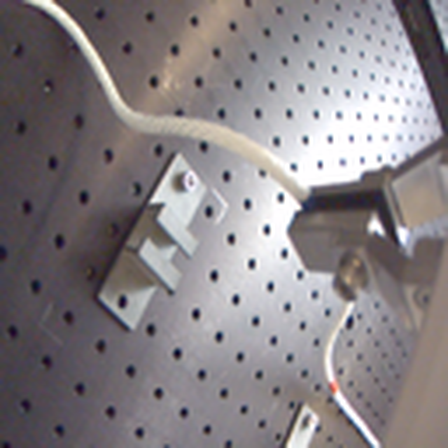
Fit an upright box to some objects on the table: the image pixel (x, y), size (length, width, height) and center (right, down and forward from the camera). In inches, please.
1. white plastic bracket: [145, 264], [3.4, 1.2, 1.1], [-1.5, 0.3, 8.6] in

